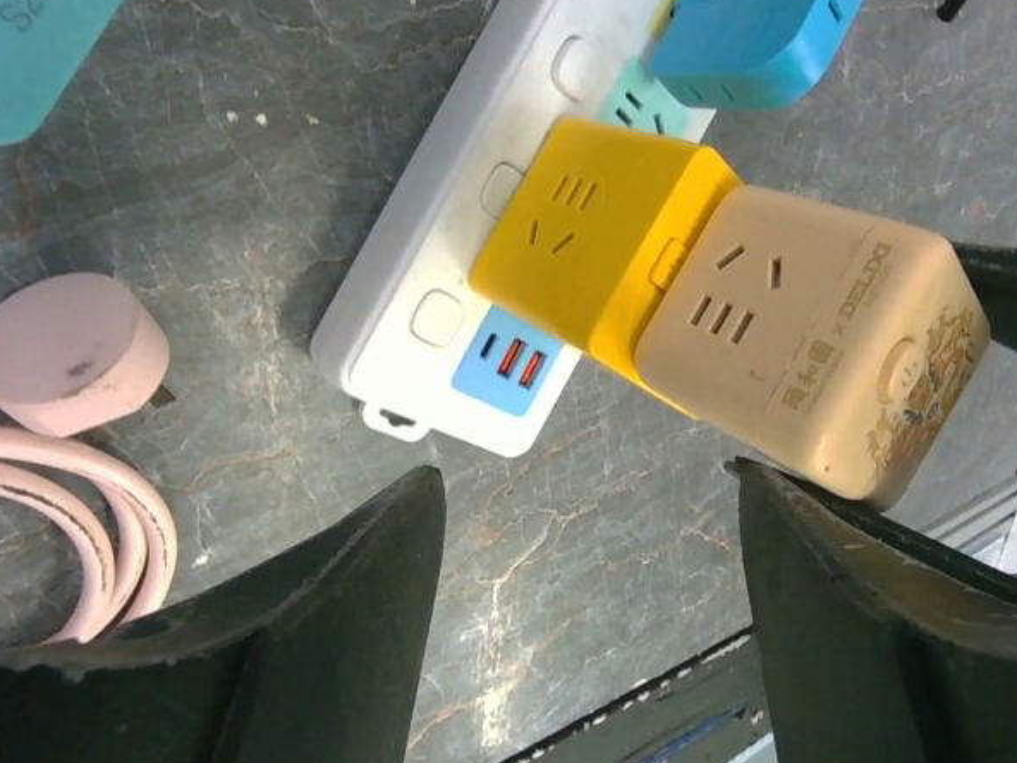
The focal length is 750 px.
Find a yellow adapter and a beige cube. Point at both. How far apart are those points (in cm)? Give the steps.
Yellow adapter: at (588, 250), depth: about 19.2 cm
Beige cube: at (809, 361), depth: about 15.6 cm
Gap across the image: about 5.6 cm
Depth gap = 19.2 - 15.6 = 3.6 cm
Total distance = sqrt(gap across the image^2 + depth gap^2) = sqrt(5.6^2 + 3.6^2) = 6.7 cm
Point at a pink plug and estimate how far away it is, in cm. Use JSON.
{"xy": [64, 351], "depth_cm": 16.1}
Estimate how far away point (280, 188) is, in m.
0.20
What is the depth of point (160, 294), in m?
0.20
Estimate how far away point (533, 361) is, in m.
0.24
